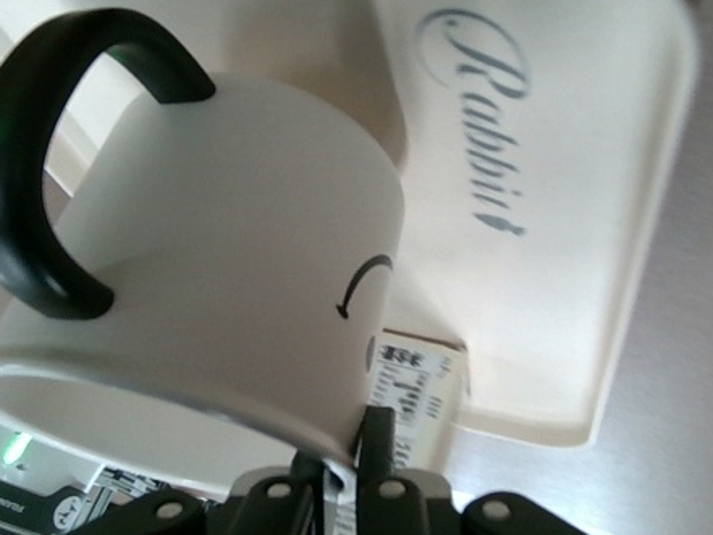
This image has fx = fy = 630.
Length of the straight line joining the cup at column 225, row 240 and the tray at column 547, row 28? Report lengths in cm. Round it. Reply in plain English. The direct distance between the cup at column 225, row 240 and the tray at column 547, row 28 works out to 8 cm.
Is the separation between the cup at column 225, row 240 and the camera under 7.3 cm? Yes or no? No.
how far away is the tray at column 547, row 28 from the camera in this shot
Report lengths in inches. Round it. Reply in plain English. The depth of the tray at column 547, row 28 is 5 in.
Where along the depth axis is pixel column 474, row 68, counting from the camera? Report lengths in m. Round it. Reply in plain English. The z-distance from the camera to pixel column 474, row 68 is 0.15 m.
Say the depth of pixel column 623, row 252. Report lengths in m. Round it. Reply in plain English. The range from the camera to pixel column 623, row 252 is 0.19 m.
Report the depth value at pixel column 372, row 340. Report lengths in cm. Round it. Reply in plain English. The estimated depth of pixel column 372, row 340 from the camera is 15 cm.
